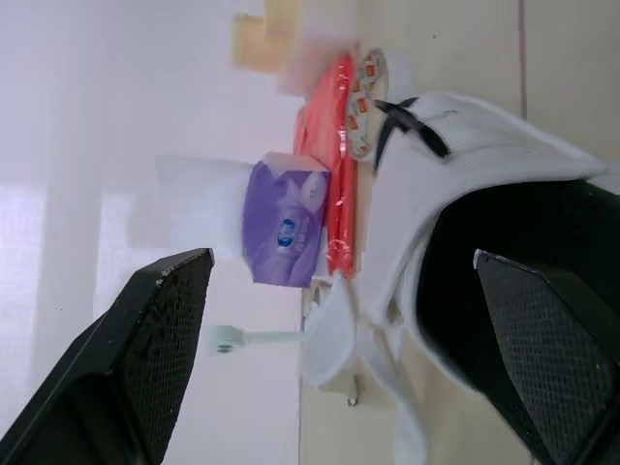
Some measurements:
- What is the Euclidean distance between the spot at (543, 307) and the spot at (572, 324) (cm)? Number only.
= 0.8
- What's the depth to the spot at (572, 324) (cm)? Number only.
= 6.6
- So is the spot at (16, 342) further from the camera than 96 cm, would you say?
= No
- Depth-wise, the spot at (543, 307) or the spot at (305, 223): which comes first?
= spot at (543, 307)
- Checking: how far is the spot at (441, 201) from my camera right now (cm)? Number only.
= 12.7
- Which is closer to where the photo was taken from, the spot at (351, 232) or the spot at (186, 288)?
= spot at (186, 288)
- How far is the spot at (305, 223) located from the spot at (441, 201) (cm)? Number only.
= 22.7
